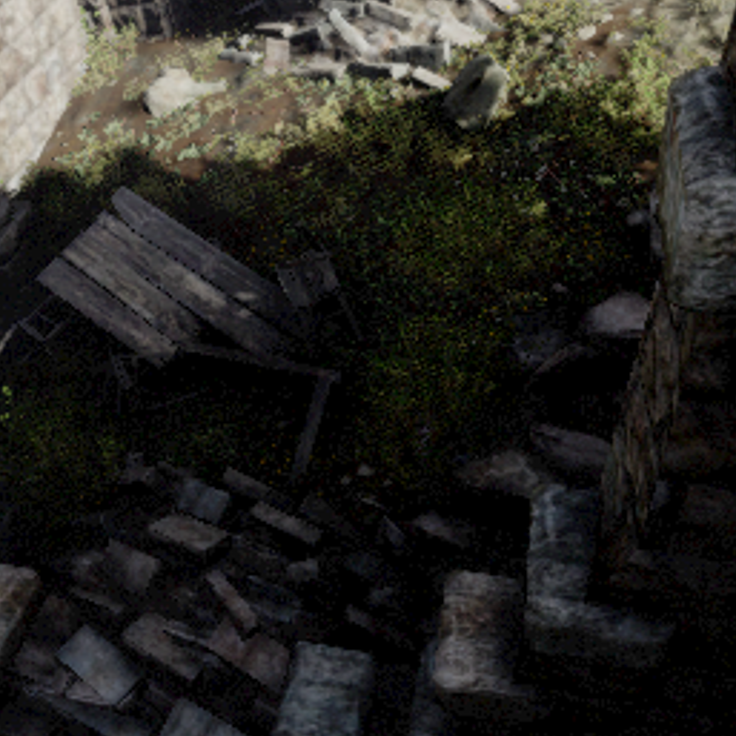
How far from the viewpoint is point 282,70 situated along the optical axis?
12.7 m

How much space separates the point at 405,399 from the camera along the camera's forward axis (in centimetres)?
822

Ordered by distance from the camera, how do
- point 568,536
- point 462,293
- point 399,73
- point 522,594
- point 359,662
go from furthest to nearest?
1. point 399,73
2. point 462,293
3. point 359,662
4. point 522,594
5. point 568,536

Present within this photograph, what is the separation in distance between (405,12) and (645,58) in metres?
3.30

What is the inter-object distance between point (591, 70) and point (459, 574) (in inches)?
297

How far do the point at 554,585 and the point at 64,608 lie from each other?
4545mm

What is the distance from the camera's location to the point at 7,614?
22.8ft

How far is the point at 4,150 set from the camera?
11.8m

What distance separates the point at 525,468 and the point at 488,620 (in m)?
2.13

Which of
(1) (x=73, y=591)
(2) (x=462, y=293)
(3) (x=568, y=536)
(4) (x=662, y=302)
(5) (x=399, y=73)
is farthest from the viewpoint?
(5) (x=399, y=73)

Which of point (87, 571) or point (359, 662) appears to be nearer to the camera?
point (359, 662)

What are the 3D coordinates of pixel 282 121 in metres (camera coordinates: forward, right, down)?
(11.81, -1.16, -3.16)

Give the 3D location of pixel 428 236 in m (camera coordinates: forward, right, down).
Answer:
(10.32, 0.59, -1.43)

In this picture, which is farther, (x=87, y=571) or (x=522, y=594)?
(x=87, y=571)

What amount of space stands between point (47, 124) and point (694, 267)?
11679 mm

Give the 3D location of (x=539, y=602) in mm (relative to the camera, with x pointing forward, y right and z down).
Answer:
(4657, 798, 1149)

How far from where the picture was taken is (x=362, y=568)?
25.6 feet

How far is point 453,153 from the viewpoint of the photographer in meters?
10.8

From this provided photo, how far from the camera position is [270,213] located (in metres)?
10.9

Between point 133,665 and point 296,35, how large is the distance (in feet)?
29.2

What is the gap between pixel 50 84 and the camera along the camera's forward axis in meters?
12.8

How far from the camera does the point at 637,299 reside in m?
8.94
